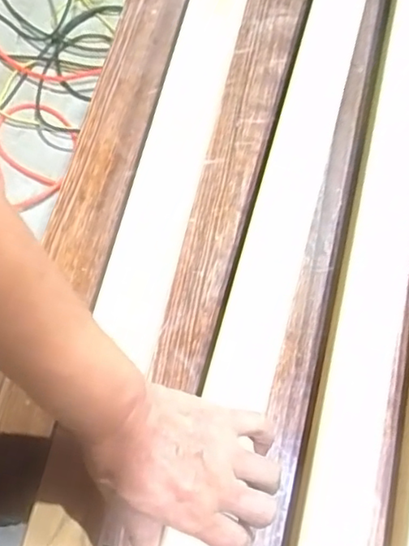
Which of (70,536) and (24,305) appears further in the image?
(70,536)

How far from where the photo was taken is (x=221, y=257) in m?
0.518

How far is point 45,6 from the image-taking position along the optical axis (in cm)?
178.6

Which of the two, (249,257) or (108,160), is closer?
(249,257)

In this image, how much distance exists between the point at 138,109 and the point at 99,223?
134mm

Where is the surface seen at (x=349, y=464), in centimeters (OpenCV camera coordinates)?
(11.3, 14.9, 43.7)

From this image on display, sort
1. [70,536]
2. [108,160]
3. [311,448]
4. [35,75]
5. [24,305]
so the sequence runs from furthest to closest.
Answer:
1. [35,75]
2. [108,160]
3. [311,448]
4. [70,536]
5. [24,305]

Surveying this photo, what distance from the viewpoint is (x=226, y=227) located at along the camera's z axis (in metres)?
0.531

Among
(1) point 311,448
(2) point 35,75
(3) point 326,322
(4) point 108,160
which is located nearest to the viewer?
(1) point 311,448

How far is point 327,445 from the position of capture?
1.462ft

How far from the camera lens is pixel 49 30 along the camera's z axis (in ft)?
5.813

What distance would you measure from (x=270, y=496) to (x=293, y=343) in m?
0.138

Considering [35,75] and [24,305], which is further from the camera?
[35,75]

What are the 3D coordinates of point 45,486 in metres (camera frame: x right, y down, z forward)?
(-0.114, 0.154, 0.399)

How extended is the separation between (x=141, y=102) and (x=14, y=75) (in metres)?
1.284

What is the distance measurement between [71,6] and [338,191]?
5.209ft

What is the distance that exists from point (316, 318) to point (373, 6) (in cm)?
36.4

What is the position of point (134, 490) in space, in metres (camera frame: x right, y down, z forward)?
(-0.046, 0.142, 0.363)

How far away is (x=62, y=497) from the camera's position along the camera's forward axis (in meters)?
0.397

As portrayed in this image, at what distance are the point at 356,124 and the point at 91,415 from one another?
1.267ft

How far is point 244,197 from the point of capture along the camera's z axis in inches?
21.35

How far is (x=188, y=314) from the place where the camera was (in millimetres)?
498

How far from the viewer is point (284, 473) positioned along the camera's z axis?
1.445 feet
